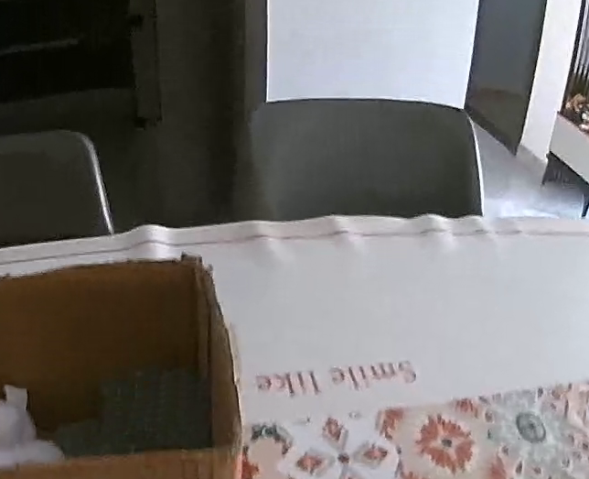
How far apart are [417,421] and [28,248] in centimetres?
46.0

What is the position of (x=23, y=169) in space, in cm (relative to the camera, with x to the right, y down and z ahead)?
(-30.4, -9.2, 59.7)

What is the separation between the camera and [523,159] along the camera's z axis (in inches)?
117.25

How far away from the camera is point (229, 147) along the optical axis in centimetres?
173.6

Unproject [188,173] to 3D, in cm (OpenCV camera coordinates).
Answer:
(-32.5, -21.3, 176.6)

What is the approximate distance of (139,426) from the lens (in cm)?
34.3

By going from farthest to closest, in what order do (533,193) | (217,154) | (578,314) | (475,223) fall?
(533,193) > (217,154) > (475,223) > (578,314)

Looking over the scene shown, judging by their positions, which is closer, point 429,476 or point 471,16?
point 429,476

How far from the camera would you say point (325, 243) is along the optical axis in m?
0.653

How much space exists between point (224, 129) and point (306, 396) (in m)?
1.358

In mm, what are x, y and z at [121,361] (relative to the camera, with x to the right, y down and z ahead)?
(-117, 82, 363)

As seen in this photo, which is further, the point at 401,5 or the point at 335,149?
the point at 401,5

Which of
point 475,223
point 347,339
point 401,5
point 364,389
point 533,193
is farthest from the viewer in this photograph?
point 533,193

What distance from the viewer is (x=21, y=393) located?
349mm

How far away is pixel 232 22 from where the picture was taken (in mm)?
1451

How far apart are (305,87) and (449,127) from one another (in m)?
0.726

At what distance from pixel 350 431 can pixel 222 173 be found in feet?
4.661

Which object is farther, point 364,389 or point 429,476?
point 364,389

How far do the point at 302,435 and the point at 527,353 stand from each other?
0.263m

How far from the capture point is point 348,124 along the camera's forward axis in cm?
76.4

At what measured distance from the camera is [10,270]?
566 mm

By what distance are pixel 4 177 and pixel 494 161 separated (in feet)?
9.099

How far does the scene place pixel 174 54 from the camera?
5.116ft
